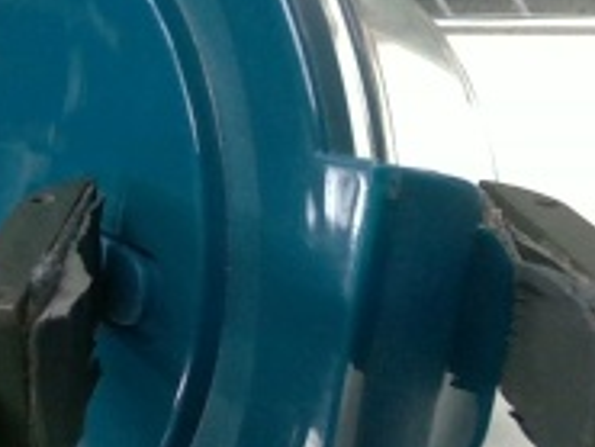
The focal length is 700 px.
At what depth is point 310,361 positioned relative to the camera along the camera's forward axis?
0.240 feet

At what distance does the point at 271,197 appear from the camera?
7.7 cm

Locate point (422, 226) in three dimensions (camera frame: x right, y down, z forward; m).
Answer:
(0.012, 0.000, 0.070)

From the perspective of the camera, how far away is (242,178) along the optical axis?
8.1 cm

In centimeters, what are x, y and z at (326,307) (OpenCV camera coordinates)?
(0.3, 0.8, 7.1)

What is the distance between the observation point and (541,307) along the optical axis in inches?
3.05

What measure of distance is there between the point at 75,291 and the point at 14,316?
13 mm

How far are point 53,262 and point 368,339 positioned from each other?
34 mm

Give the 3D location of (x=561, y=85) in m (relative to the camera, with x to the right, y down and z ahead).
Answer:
(0.148, -0.079, 0.409)

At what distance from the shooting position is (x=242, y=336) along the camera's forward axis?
0.267 ft

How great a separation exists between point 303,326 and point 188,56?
3.7cm

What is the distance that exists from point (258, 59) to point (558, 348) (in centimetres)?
4.4

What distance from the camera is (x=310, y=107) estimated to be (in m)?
0.073

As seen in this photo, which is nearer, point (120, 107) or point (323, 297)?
point (323, 297)

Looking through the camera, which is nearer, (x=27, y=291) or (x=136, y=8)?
(x=27, y=291)

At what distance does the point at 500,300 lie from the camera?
3.22 inches

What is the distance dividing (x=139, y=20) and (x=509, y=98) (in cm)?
36.5

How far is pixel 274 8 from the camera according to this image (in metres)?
0.076

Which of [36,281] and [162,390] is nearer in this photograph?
[36,281]

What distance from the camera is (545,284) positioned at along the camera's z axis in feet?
0.251
